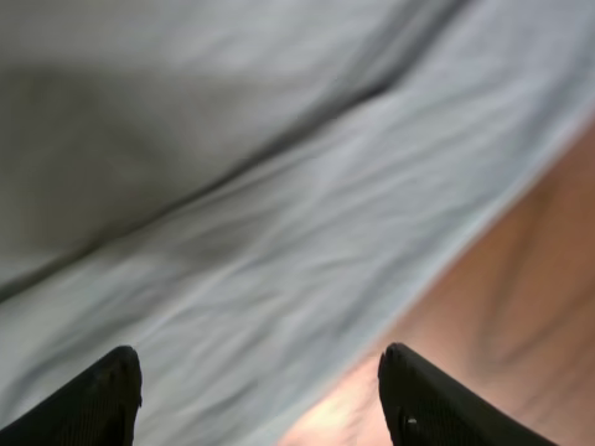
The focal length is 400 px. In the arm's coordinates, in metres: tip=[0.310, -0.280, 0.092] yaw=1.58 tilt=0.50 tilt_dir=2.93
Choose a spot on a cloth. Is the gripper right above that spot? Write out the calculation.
Cloth: at (63, 112)
Spot straight below the gripper: (234, 299)
Gap right in the image ≈ -0.080 m
Gap up in the image ≈ 0.087 m
Image right, in the arm's axes = (cos(yaw), sin(yaw)) = (cos(1.58), sin(1.58)) = (-0.009, 1.000)
Image up, in the arm's axes = (-sin(yaw), cos(yaw)) = (-1.000, -0.009)
Move = gap right * image right + gap up * image up = -0.080 * (-0.009, 1.000) + 0.087 * (-1.000, -0.009) = (-0.086, -0.081) m
Goal = tip + move = (0.310, -0.280) + (-0.086, -0.081) = (0.224, -0.361) m
Length of the move = sqrt((-0.086)^2 + (-0.081)^2) = 0.118 m
Lined up (within 0.02 m)? 0.118 >= 0.02, so no
